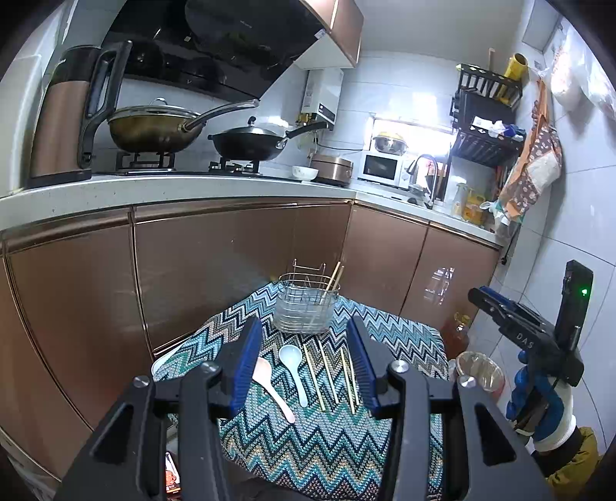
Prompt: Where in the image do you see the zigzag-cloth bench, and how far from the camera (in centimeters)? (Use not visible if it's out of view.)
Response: 308,454, 26.8 cm

